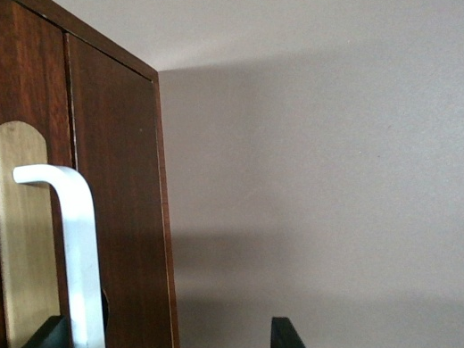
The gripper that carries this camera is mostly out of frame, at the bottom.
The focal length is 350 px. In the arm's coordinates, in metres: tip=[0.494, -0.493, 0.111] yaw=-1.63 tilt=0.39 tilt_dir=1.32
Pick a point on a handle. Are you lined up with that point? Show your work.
Handle: pixel (81, 281)
Spot straight below the gripper: (235, 279)
Gap right in the picture ≈ -0.019 m
Gap up in the picture ≈ 0.033 m
Picture right, in the arm's axes = (cos(yaw), sin(yaw)) = (cos(-1.63), sin(-1.63)) = (-0.059, -0.998)
Picture up, in the arm's axes = (-sin(yaw), cos(yaw)) = (0.998, -0.059)
Move = gap right × picture right + gap up × picture up = -0.019 × (-0.059, -0.998) + 0.033 × (0.998, -0.059) = (0.034, 0.017) m
Goal = tip + move = (0.494, -0.493) + (0.034, 0.017) = (0.528, -0.476) m
Length of the move = √(0.034² + 0.017²) = 0.038 m
Lined up (within 0.02 m)? 0.038 ≥ 0.02, so no
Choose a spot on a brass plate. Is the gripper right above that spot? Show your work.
Brass plate: pixel (20, 236)
Spot straight below the gripper: (235, 279)
Gap right in the picture ≈ -0.050 m
Gap up in the picture ≈ 0.050 m
Picture right, in the arm's axes = (cos(yaw), sin(yaw)) = (cos(-1.63), sin(-1.63)) = (-0.059, -0.998)
Picture up, in the arm's axes = (-sin(yaw), cos(yaw)) = (0.998, -0.059)
Move = gap right × picture right + gap up × picture up = -0.050 × (-0.059, -0.998) + 0.050 × (0.998, -0.059) = (0.053, 0.047) m
Goal = tip + move = (0.494, -0.493) + (0.053, 0.047) = (0.547, -0.446) m
Length of the move = √(0.053² + 0.047²) = 0.071 m
Lined up (within 0.02 m)? 0.071 ≥ 0.02, so no
